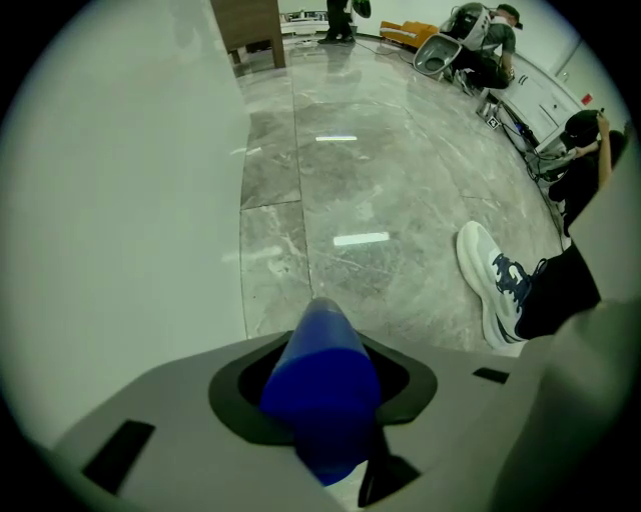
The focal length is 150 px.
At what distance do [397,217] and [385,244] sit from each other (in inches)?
2.57

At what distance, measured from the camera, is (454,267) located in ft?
0.829

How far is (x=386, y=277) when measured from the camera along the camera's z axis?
250 mm

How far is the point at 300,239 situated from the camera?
0.265 meters

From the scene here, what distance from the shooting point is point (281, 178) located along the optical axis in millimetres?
295

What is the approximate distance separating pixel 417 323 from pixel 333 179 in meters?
0.323

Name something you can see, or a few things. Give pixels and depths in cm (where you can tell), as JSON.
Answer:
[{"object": "grey marble floor", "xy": [402, 179], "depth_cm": 29.5}, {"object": "blue bottle", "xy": [318, 350]}, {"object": "white shoe", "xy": [488, 280]}]

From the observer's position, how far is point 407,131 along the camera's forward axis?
33.8 centimetres

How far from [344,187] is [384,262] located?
0.167 m

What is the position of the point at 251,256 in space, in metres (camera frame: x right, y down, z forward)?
(-0.123, -0.001, 0.260)

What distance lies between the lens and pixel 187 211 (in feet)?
0.467

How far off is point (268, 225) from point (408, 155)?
0.383 metres

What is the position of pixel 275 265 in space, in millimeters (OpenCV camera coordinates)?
(-76, 15, 256)

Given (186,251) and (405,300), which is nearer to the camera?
(186,251)

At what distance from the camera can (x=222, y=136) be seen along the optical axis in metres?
0.211

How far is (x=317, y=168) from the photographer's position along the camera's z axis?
0.984 feet

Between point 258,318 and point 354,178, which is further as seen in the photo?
point 354,178

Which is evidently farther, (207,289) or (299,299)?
(299,299)
